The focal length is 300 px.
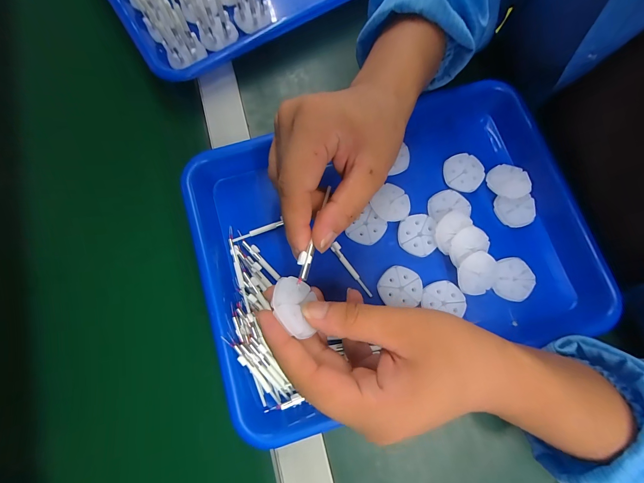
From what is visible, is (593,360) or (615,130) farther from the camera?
(615,130)

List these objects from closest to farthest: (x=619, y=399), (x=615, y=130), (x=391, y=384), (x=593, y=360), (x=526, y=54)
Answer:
1. (x=391, y=384)
2. (x=619, y=399)
3. (x=593, y=360)
4. (x=615, y=130)
5. (x=526, y=54)

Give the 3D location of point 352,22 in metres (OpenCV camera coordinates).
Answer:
(0.034, -0.243, 0.330)

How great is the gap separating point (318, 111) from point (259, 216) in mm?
141

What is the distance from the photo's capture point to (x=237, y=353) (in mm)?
234

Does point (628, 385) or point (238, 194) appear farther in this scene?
point (238, 194)

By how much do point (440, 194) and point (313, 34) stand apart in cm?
22.6

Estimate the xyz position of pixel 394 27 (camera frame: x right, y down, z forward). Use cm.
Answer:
(5.9, -17.3, 23.9)

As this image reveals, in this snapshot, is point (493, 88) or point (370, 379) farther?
point (493, 88)

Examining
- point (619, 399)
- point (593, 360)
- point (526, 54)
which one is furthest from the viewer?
point (526, 54)

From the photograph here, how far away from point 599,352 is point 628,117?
0.177 m

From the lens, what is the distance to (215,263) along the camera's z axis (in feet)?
0.892

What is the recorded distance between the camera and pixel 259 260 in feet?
0.878

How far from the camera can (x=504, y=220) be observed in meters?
0.280

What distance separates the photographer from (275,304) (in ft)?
0.565

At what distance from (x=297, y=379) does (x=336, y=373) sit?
0.022 m

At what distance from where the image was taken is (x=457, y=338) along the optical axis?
17.1 centimetres

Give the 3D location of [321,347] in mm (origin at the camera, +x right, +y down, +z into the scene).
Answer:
(0, 66, 185)

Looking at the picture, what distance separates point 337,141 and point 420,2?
0.147 meters

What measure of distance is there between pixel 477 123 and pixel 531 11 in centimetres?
9.7

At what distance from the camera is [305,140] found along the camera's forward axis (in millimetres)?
168

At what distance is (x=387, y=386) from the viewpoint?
155 mm

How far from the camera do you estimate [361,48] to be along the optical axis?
27.4cm
